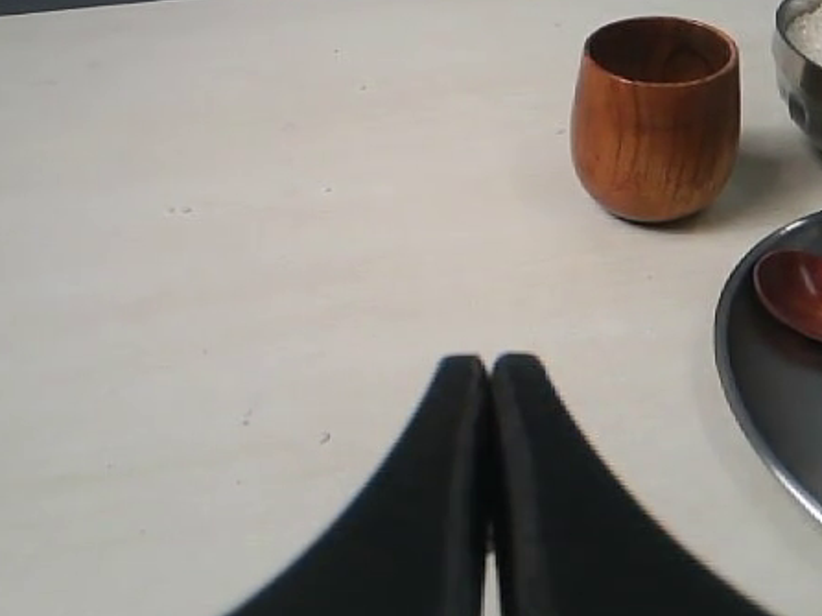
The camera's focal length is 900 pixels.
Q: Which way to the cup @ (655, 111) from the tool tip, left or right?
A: right
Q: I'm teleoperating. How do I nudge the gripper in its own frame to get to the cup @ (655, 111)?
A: right 2.8 inches, down 1.2 inches, forward 10.0 inches
